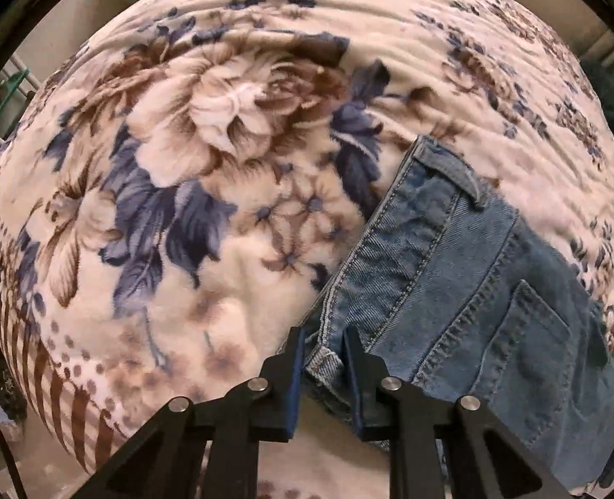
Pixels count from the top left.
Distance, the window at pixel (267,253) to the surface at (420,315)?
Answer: The camera can't see the window from here.
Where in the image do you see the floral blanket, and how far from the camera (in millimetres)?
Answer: (217,156), 171 mm
